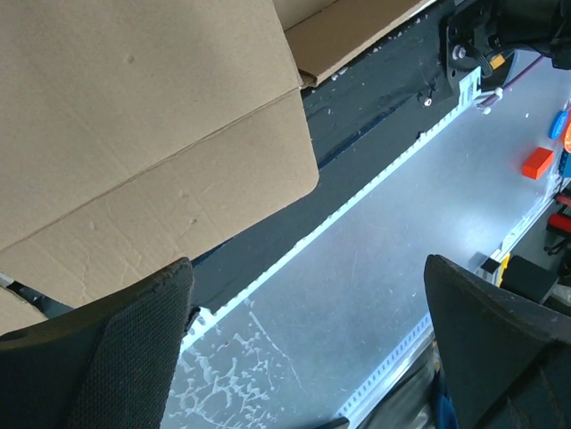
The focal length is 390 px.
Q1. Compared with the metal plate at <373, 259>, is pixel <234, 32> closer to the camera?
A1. yes

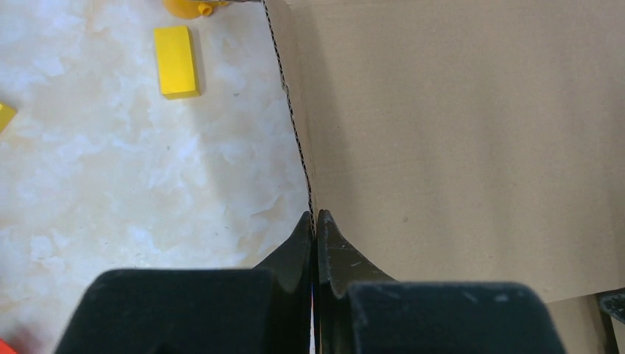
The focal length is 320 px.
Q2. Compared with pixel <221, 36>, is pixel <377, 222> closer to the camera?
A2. yes

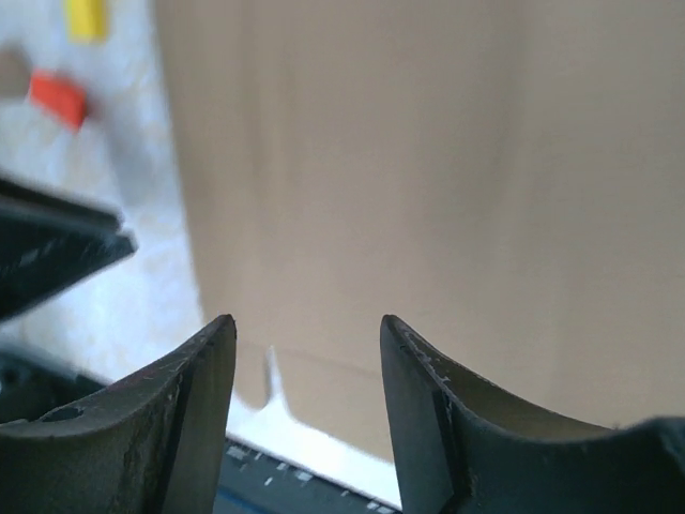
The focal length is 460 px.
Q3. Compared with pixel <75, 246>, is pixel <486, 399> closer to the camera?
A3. yes

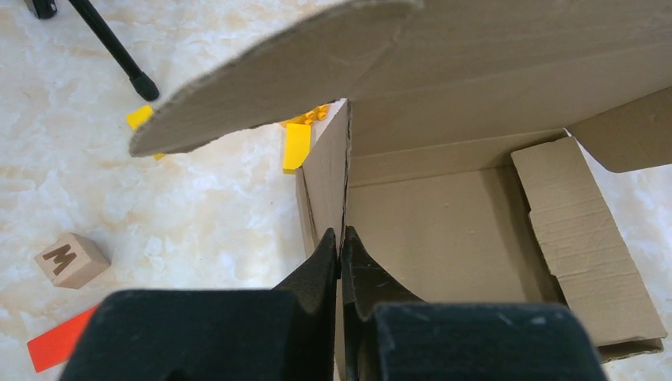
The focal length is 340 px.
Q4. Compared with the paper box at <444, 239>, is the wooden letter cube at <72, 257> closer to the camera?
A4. yes

